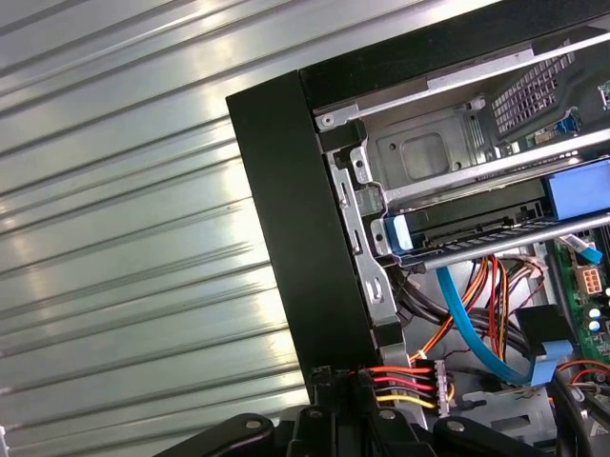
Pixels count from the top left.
is the spot at (334, 417) behind the red-yellow power leads seen at (396, 373) depth-wise no
As seen in the photo, which lies farther from the camera: the spot at (294, 17) or the case wall seen at (286, 238)? Of the spot at (294, 17) and the case wall seen at (286, 238), the one sitting further away is the spot at (294, 17).
Depth to the spot at (545, 154), please. Use centimeters. From the viewpoint of this photo, the spot at (545, 154) is 17.0 centimeters away.
What's the front-to-back distance from the spot at (433, 263) to the spot at (174, 29), relative to the camera, in centimeters? The range offset of the spot at (174, 29) beyond the spot at (433, 263) is 16.5 centimeters.
What's the distance to the spot at (375, 348) from the camera position, in centimeters? Relative to the camera, the spot at (375, 348) sits at a depth of 16.6 centimeters.
Checking: how far is the case wall seen at (286, 238) from the red-yellow power leads seen at (396, 373), in centimeters? The distance of the case wall seen at (286, 238) from the red-yellow power leads seen at (396, 373) is about 7.6 centimeters.
